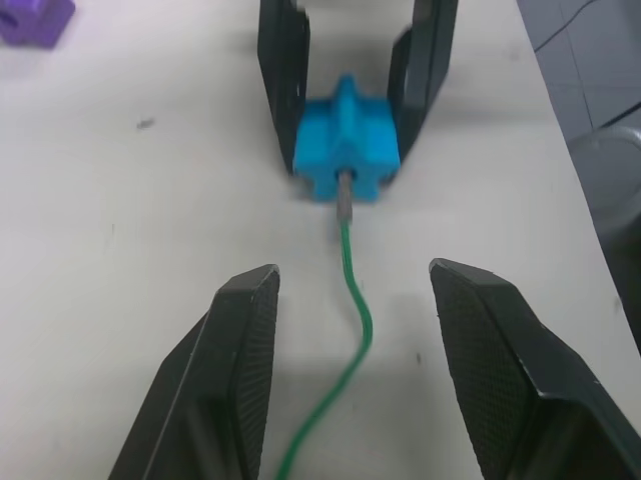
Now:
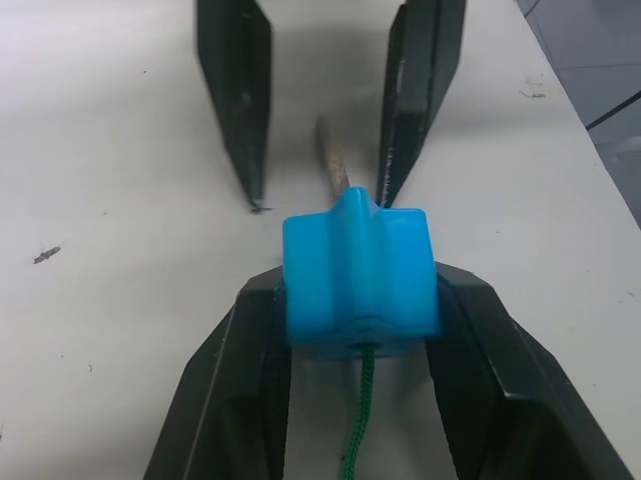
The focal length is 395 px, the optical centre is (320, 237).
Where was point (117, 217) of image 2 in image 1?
[194, 109]
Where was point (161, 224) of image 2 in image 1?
[226, 117]
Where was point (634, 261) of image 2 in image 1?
[564, 177]
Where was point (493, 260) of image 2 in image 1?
[462, 165]
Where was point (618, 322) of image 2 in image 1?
[544, 213]
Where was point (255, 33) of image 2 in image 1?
moved
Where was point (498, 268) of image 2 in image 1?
[464, 170]
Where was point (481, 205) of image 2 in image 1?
[459, 129]
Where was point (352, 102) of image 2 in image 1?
[374, 49]
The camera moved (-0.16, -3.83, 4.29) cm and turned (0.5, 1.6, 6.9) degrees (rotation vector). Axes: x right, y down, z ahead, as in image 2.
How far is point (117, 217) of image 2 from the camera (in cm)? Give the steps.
Same point in image 1: (194, 109)
Lens distortion: small
Without the rotation = (194, 109) rotated by (-0.5, -1.6, -6.9) degrees = (168, 128)
Disparity in y = 128 − 217 = -89 px
Pixels from centre = 128 − 237 = -109 px
Depth = (focal length × move down − pixels from centre × move ahead) ÷ disparity = (395 × (-3.83) − (-109) × 4.29) ÷ (-89) = (-1512.85 − (-467.61)) ÷ (-89) = -1045.24 ÷ (-89) = 11.7 cm
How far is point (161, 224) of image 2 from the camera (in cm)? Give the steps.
Same point in image 1: (226, 117)
Lens distortion: small
Without the rotation = (226, 117) rotated by (-0.5, -1.6, -6.9) degrees = (201, 133)
Disparity in y = 133 − 224 = -91 px
Pixels from centre = 133 − 237 = -104 px
Depth = (focal length × move down − pixels from centre × move ahead) ÷ disparity = (395 × (-3.83) − (-104) × 4.29) ÷ (-91) = (-1512.85 − (-446.16)) ÷ (-91) = -1066.69 ÷ (-91) = 11.7 cm
